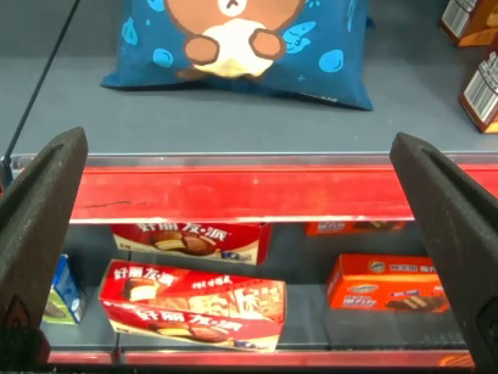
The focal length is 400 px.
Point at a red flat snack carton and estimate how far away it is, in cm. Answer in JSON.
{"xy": [190, 292], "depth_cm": 54.5}
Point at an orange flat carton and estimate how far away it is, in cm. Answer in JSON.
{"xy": [380, 283], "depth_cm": 60.5}
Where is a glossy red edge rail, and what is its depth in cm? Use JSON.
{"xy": [228, 190], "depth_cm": 28.7}
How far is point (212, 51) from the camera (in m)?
0.27
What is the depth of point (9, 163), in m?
0.28
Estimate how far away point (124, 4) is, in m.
0.28
